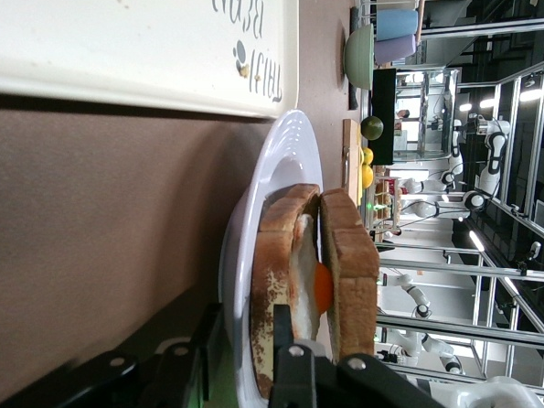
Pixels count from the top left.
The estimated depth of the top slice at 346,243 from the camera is 18.4cm.
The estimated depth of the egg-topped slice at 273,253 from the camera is 17.6cm.
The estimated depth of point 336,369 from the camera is 11.6cm.
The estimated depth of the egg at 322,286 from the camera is 20.7cm.
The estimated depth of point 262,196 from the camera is 17.9cm.
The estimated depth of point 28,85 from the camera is 8.2cm.
